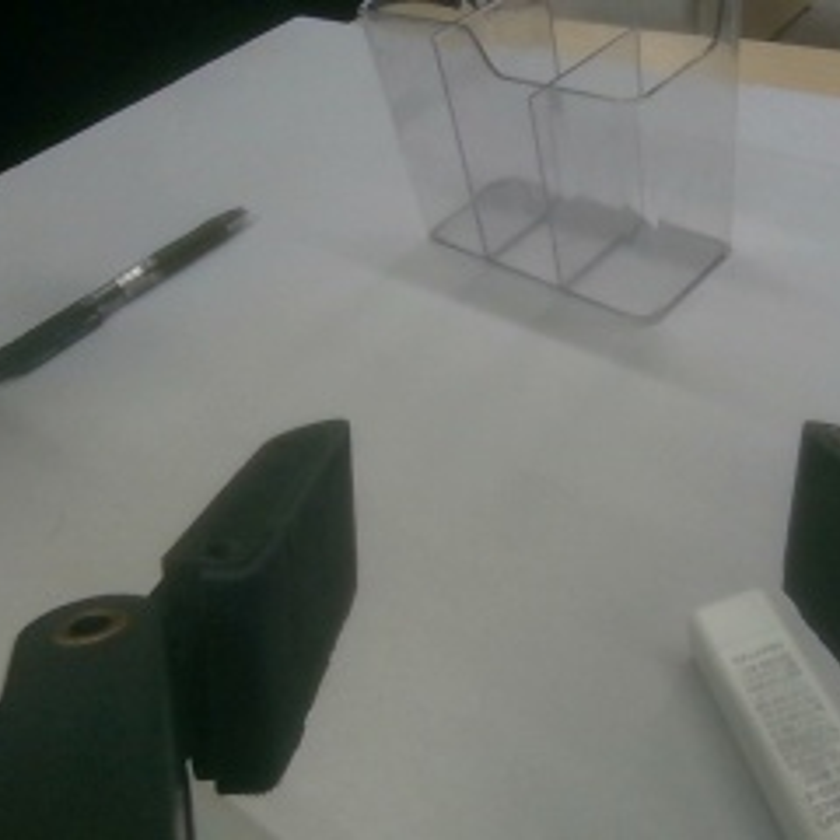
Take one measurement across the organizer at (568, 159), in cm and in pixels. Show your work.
Actual span ≈ 13.1 cm
Edges: (407, 161), (733, 161)
Apparent span = 733 - 407 = 326 px
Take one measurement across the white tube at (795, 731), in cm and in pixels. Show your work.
Actual span ≈ 2.2 cm
Edges: (747, 761), (837, 707)
Apparent span = √((837 - 747)² + (761 - 707)²) = 105 px
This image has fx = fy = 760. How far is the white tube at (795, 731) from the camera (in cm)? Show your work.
Depth = focal length · actual span / apparent span = 760 · 2.2 / 105 = 15.9 cm
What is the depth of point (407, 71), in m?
0.281
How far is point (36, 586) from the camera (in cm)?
25.0
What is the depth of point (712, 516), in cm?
22.1
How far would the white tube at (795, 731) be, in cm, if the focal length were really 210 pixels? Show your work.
Depth = focal length · actual span / apparent span = 210 · 2.2 / 105 = 4.4 cm
